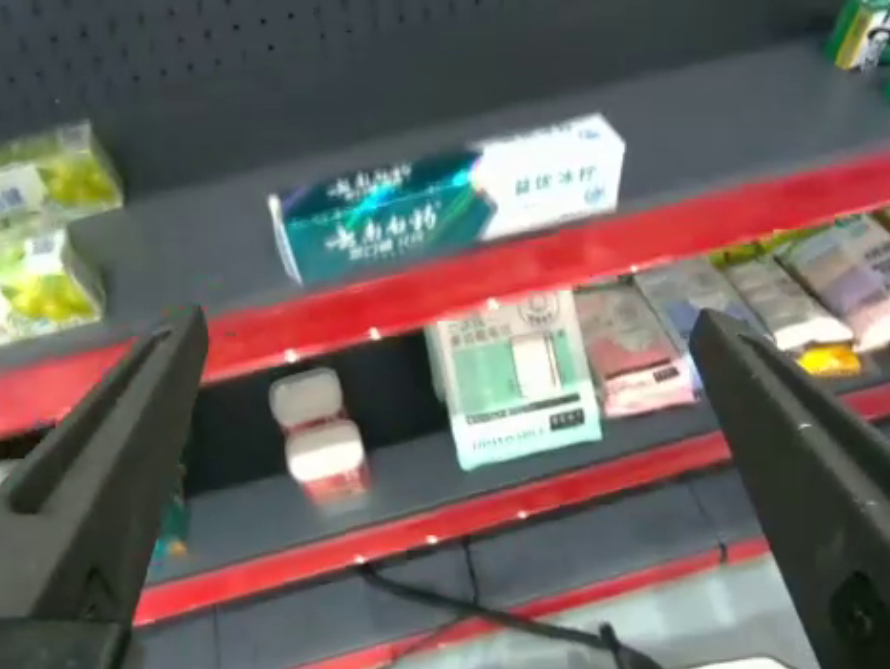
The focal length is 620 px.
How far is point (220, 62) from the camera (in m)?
0.542
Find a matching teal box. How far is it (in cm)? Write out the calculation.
Location: (445, 192)
Edges: (275, 244), (625, 153)
Span in the image = √((625 − 275)² + (244 − 153)²) = 362 px
Actual span ≈ 22.2 cm
Depth = focal length × actual span / span in the image = 620 × 22.2 / 362 = 38.0 cm
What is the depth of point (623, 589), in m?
1.051
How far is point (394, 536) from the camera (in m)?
0.707
